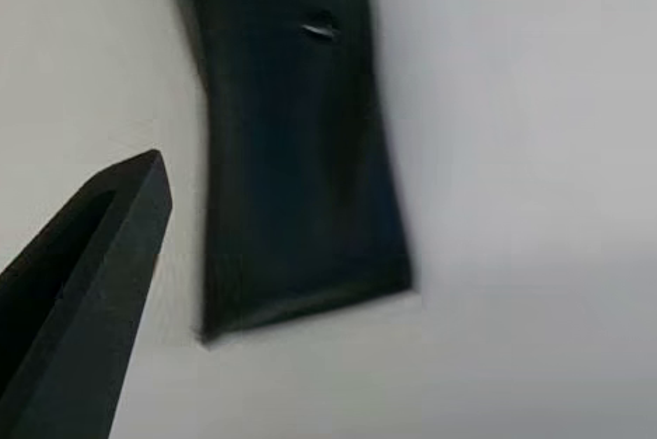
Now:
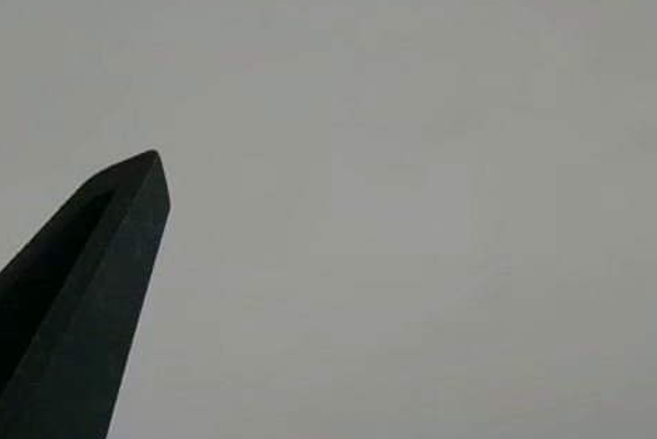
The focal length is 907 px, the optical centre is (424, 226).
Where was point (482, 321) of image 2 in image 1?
out of view
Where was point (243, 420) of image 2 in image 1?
out of view
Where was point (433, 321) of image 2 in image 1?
out of view
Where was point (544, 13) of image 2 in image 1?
out of view
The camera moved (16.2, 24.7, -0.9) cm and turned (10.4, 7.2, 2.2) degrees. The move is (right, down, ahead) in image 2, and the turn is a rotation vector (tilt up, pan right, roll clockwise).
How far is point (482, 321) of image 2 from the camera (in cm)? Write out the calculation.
In image 1: out of view, so can't triangulate
Depth by eye ≈ 26.6 cm
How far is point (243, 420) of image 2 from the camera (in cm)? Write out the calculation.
In image 1: out of view, so can't triangulate
Depth by eye ≈ 25.4 cm
